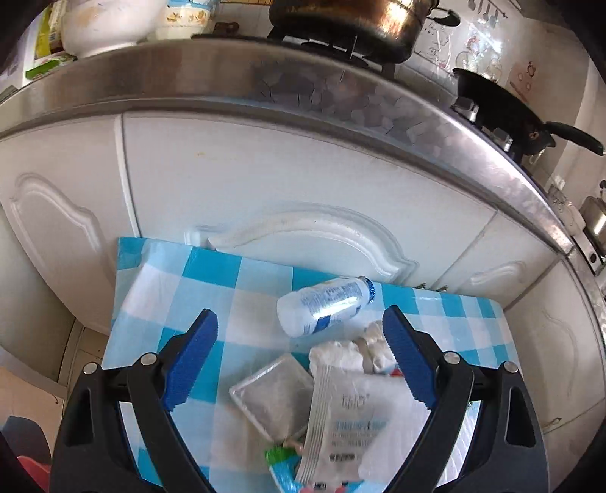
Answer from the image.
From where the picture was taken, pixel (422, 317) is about 26.1 cm away.
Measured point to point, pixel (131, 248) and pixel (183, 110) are 16.4 cm apart.
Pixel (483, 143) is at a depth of 12.8 cm.
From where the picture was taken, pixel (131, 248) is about 21.1 cm away.
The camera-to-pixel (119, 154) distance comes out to 14.9 cm.
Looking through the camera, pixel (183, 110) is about 13.4 cm away.
